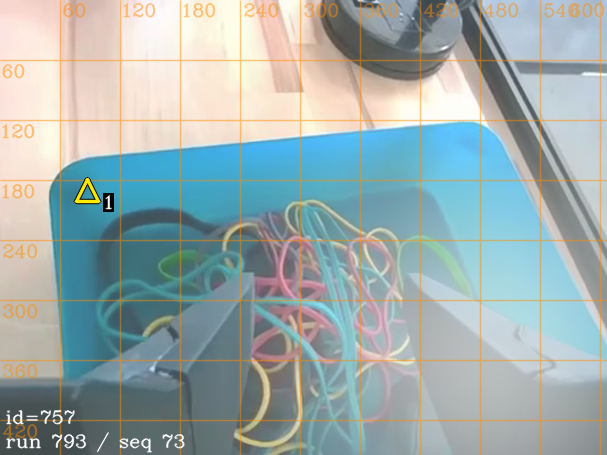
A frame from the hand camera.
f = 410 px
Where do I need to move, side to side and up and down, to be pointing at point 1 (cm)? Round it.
11 centimeters left, 0 centimeters up
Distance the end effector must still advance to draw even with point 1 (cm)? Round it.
~10 centimeters
